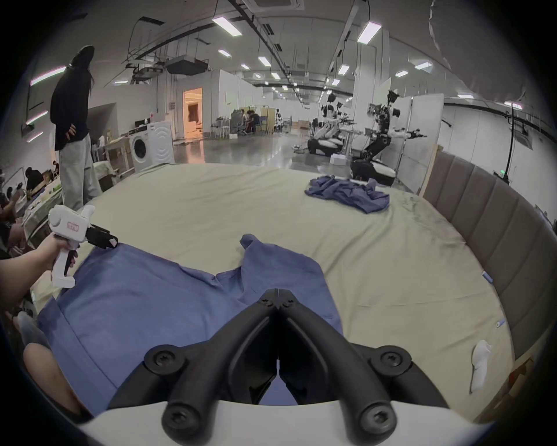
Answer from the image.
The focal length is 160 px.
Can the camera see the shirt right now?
Yes.
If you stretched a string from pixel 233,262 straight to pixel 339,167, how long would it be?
307.9 cm.
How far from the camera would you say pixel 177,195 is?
57.6 cm.
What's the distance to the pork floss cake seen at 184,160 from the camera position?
Not in frame.
